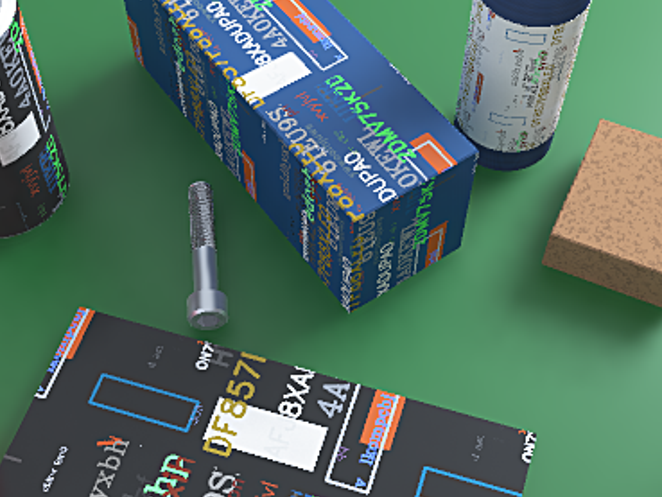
**Question:** The box near x=296, y=103 is how far from the camera, in mm? Answer in JSON.
**Answer:** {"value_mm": 488}

**Question:** Can you tell me whether the spot at pixel x=461, y=2 or the spot at pixel x=148, y=438 is closer to the camera? Answer in JSON.
**Answer:** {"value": "spot at pixel x=148, y=438"}

**Question:** What distance is there between the spot at pixel x=652, y=207 and the spot at pixel x=76, y=295, in mm? Answer in JSON.
**Answer:** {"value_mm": 272}

**Question:** What's the distance to the spot at pixel x=652, y=207 from the camera position, in mm? Answer in JSON.
**Answer:** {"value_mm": 516}

**Question:** Find the depth of the spot at pixel x=277, y=444. [mm] Answer in JSON.
**Answer:** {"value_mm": 460}

**Question:** What's the camera depth reading for the spot at pixel x=27, y=345, in mm? Answer in JSON.
**Answer:** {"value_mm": 499}

**Question:** Please report the distance between the lens and the spot at pixel x=40, y=476. [mm] Answer in JSON.
**Answer:** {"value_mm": 451}

